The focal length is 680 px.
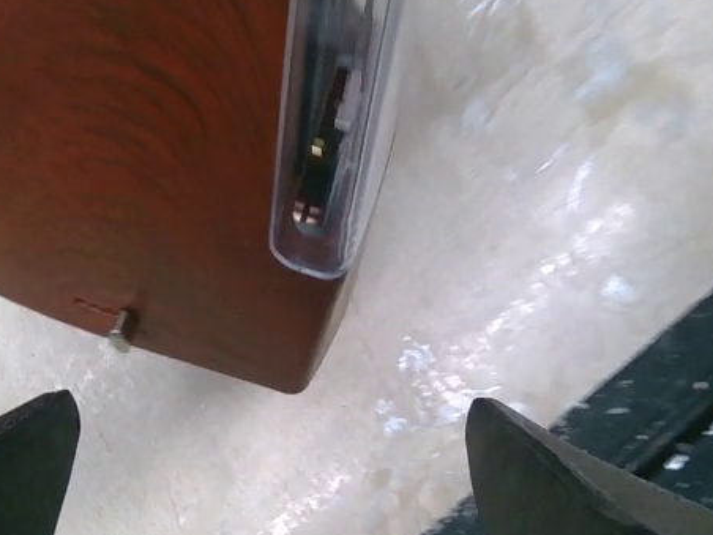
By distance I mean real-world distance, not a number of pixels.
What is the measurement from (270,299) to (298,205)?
0.03 m

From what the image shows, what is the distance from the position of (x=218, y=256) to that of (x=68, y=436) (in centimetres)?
4.9

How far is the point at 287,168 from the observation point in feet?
0.41

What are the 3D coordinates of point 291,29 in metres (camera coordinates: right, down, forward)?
(-0.010, -0.037, 0.106)

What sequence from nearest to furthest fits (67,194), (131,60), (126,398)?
(131,60) → (67,194) → (126,398)

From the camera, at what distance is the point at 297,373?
0.587ft

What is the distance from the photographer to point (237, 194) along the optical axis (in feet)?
0.43

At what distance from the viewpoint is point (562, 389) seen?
253 millimetres

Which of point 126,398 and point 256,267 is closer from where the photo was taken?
point 256,267

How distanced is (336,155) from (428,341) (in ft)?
0.44

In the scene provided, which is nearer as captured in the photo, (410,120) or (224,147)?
(224,147)

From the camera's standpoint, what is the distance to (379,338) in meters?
0.24

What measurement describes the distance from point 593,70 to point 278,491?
186 millimetres

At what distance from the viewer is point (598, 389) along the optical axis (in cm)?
25.4

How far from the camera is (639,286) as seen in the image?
0.25 metres

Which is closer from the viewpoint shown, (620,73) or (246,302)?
(246,302)

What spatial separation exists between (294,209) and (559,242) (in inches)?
5.66

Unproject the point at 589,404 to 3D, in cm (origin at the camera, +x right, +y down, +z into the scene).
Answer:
(8.5, 5.1, 25.4)

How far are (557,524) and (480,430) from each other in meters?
0.04

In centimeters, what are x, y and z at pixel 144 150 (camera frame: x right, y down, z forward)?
(-4.0, -2.2, 12.7)

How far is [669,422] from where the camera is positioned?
0.26 meters

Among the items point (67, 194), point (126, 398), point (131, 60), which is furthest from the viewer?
point (126, 398)

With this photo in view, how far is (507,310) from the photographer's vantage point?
248mm
